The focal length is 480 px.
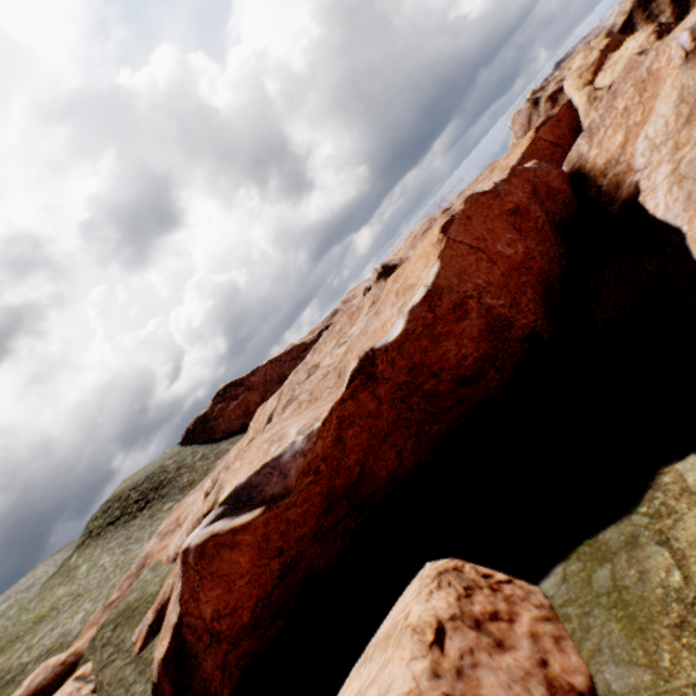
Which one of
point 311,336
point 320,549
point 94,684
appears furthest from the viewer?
point 311,336

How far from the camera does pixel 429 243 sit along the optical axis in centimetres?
2721

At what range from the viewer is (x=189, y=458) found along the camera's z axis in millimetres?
60495

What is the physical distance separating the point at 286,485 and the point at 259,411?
15872mm

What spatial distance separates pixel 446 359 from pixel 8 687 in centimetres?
3767

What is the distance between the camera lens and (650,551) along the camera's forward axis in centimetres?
1397

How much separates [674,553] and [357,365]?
12613 mm

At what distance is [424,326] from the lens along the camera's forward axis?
22577 millimetres

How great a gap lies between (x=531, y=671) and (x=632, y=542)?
4757 mm

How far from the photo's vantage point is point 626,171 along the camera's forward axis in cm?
3153

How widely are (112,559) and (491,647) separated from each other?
4501cm

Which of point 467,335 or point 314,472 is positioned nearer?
point 314,472

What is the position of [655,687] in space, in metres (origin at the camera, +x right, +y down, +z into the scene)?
(6.46, 7.13, 11.41)

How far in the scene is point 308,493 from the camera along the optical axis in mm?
21064

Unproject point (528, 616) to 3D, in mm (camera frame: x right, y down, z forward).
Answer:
(4807, 7163, 14056)

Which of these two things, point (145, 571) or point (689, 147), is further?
point (145, 571)

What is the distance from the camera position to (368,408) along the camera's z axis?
22.6 m

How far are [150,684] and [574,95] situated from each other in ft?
191

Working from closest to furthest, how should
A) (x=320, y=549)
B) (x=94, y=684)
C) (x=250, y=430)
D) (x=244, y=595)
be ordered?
(x=244, y=595), (x=320, y=549), (x=94, y=684), (x=250, y=430)

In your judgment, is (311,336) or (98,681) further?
(311,336)

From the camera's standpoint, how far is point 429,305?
73.9 ft

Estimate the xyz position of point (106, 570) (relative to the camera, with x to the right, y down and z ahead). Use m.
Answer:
(-22.82, 20.67, 45.34)

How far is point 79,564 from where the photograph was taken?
171 feet
